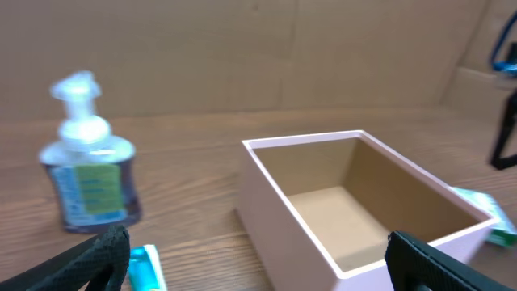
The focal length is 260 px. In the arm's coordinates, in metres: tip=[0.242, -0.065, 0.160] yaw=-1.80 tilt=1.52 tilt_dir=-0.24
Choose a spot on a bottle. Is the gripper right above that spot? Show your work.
Bottle: at (86, 161)
Where the gripper would land: below the image
Gap right in the image: about -0.154 m
Gap up in the image: about 0.143 m
Image right, in the arm's axes = (cos(yaw), sin(yaw)) = (cos(-1.80), sin(-1.80)) = (-0.227, -0.974)
Image up, in the arm's axes = (-sin(yaw), cos(yaw)) = (0.974, -0.227)
Move = gap right * image right + gap up * image up = -0.154 * (-0.227, -0.974) + 0.143 * (0.974, -0.227) = (0.174, 0.118) m
Goal = tip + move = (0.242, -0.065) + (0.174, 0.118) = (0.416, 0.053) m
Length of the move = sqrt(0.174^2 + 0.118^2) = 0.210 m
Lined up (within 0.02 m)? 0.210 >= 0.02, so no
